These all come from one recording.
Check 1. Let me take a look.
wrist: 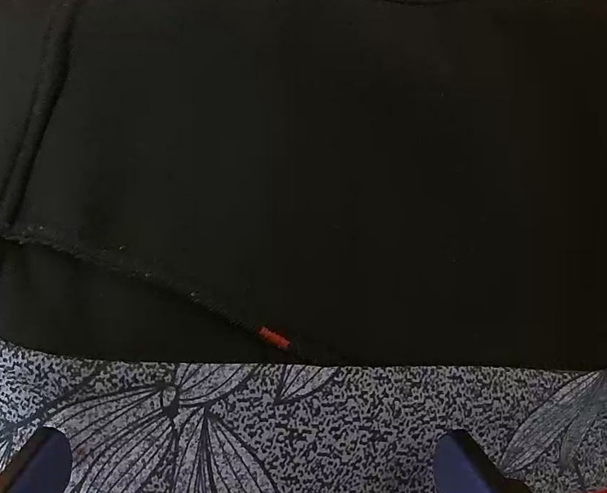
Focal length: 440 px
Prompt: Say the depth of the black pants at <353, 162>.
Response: Roughly 0.209 m

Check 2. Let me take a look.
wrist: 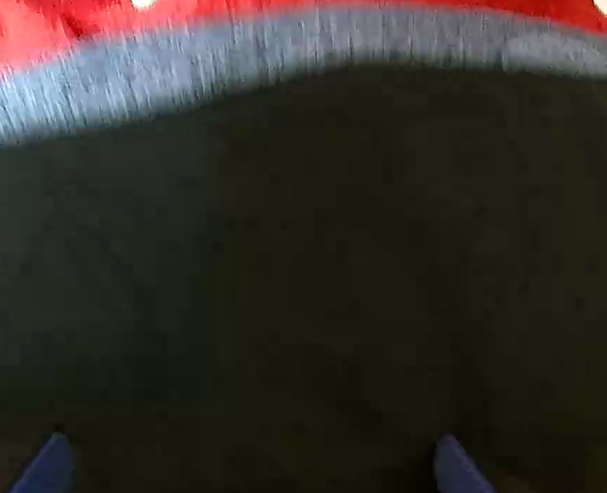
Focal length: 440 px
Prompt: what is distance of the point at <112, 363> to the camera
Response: Roughly 0.132 m

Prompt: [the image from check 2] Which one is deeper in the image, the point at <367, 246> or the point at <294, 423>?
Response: The point at <367, 246>

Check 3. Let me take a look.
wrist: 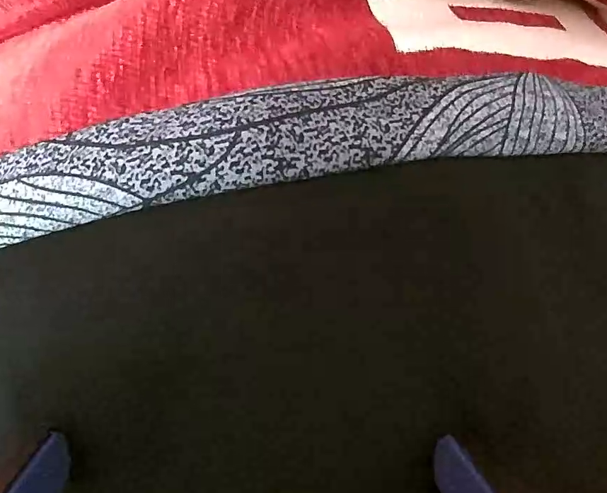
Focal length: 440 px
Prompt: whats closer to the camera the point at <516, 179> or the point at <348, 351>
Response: The point at <348, 351>

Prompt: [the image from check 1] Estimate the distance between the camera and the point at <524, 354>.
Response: Roughly 0.218 m

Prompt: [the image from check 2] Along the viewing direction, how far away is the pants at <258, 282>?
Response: Roughly 0.148 m

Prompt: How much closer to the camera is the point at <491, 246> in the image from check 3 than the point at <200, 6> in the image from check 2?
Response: 0.077 m

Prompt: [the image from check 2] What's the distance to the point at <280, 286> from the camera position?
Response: Roughly 0.148 m

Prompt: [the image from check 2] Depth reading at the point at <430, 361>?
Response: Roughly 0.143 m

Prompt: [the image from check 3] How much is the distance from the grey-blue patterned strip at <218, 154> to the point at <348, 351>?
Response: Roughly 0.069 m

